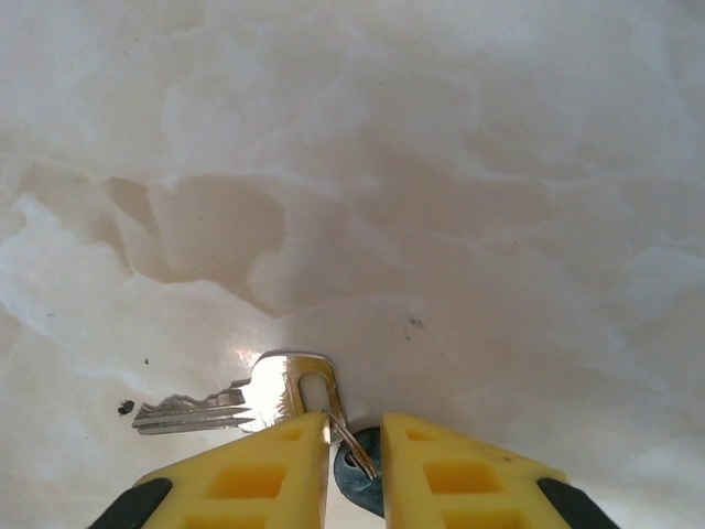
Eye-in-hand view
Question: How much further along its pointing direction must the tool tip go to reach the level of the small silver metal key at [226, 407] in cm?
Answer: 1.0 centimetres

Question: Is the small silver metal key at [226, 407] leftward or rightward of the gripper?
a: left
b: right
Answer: a

